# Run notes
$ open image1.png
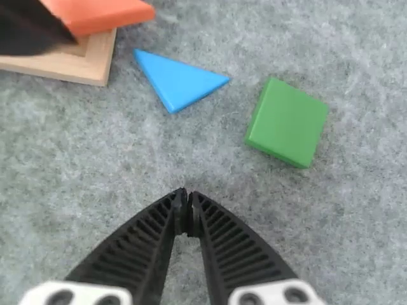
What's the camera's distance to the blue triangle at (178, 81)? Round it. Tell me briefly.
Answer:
Along the camera's viewing axis, the blue triangle at (178, 81) is 5 inches out.
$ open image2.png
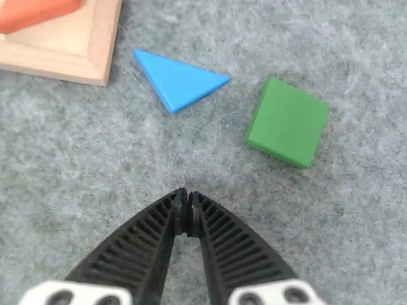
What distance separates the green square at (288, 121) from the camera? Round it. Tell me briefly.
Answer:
Looking through the camera, the green square at (288, 121) is about 6 inches away.
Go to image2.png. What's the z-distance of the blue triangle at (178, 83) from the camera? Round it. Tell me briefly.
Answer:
In camera coordinates, the blue triangle at (178, 83) has a depth of 5 inches.
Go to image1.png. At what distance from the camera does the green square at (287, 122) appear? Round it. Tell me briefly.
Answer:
Measured from the camera, the green square at (287, 122) is 6 inches away.
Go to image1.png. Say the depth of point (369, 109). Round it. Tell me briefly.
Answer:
From where the picture was taken, point (369, 109) is about 6 inches away.
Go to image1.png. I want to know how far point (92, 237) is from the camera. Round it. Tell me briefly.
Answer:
Point (92, 237) has a depth from the camera of 5 inches.
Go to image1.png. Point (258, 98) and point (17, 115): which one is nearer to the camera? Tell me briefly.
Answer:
Of the two, point (258, 98) and point (17, 115), the one nearest the camera is point (17, 115).
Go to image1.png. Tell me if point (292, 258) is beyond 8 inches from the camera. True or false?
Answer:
False
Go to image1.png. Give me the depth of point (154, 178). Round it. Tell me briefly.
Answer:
Point (154, 178) has a depth from the camera of 5 inches.
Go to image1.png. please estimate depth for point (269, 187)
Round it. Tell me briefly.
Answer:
The depth of point (269, 187) is 6 inches.
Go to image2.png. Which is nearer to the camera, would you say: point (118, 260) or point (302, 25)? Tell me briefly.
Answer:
Comparing point (118, 260) and point (302, 25), the smaller distance from the camera belongs to point (118, 260).
